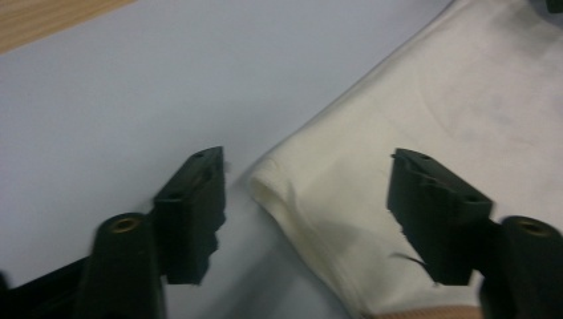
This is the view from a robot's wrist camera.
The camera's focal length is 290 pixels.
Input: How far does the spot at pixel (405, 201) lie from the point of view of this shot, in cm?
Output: 9.0 cm
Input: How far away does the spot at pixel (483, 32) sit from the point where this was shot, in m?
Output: 0.220 m
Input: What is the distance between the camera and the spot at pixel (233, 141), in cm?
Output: 14.9 cm
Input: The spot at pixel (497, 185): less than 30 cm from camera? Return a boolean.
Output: true
